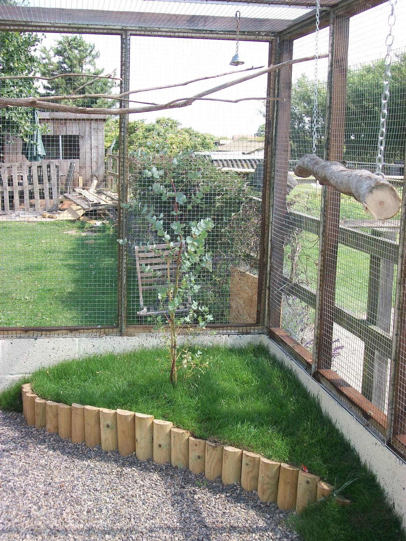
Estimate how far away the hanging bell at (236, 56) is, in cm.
399.3
